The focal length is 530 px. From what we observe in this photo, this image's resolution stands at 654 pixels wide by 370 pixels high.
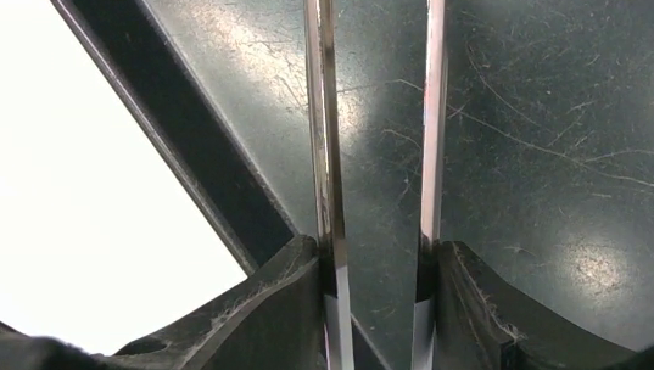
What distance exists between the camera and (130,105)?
0.190 m

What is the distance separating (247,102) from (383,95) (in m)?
0.052

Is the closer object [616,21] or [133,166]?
[616,21]

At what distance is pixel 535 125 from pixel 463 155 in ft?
0.093

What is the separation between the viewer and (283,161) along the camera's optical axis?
0.213 meters

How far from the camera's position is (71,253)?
0.251 meters

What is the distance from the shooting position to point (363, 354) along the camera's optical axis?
234mm

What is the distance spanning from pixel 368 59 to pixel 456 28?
3.3cm

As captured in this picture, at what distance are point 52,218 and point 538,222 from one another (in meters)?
0.208

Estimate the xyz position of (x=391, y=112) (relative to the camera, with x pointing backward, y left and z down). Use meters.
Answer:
(-0.197, -0.025, -0.027)

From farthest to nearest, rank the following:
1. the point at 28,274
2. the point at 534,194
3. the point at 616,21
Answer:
the point at 28,274, the point at 534,194, the point at 616,21

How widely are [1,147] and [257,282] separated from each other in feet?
0.597

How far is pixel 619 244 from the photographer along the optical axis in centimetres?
19.7

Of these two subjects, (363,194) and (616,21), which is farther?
(363,194)

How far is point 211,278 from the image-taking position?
24.1 cm

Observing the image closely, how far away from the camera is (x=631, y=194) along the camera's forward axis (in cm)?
18.9

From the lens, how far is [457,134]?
7.66 inches

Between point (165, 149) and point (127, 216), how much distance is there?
0.194ft

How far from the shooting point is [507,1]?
6.88 inches

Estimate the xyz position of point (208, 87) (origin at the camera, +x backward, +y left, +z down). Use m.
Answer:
(-0.208, 0.044, -0.037)

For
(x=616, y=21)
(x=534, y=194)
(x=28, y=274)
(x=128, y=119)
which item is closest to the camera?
(x=616, y=21)

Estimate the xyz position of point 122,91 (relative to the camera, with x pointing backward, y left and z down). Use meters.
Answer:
(-0.189, 0.069, -0.032)

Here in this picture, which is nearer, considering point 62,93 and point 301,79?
point 301,79
